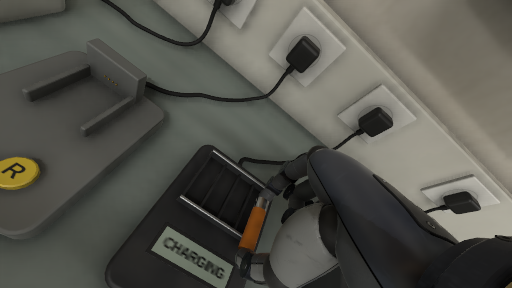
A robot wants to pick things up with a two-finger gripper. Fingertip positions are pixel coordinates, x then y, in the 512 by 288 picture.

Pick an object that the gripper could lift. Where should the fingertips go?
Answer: [[186, 167], [253, 212]]

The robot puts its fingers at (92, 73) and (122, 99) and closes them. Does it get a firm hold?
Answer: No

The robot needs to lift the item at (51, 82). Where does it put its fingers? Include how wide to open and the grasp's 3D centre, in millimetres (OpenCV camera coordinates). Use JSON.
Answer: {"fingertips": [[52, 66], [129, 119]], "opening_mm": 75, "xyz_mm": [-149, -46, 182]}

